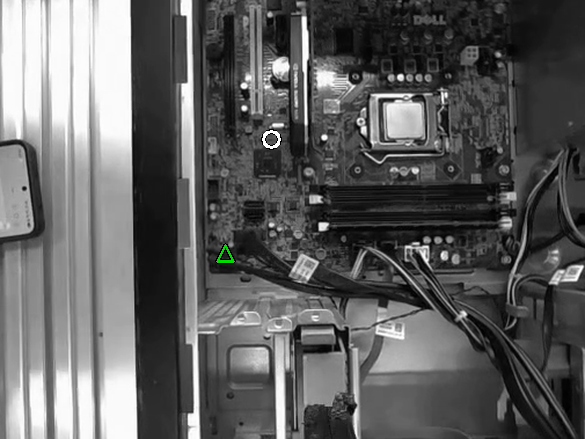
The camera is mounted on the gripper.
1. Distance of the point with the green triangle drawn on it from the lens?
Approximately 0.325m
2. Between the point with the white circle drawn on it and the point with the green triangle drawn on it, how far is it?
Approximately 0.101m
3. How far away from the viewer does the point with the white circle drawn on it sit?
Approximately 0.367m
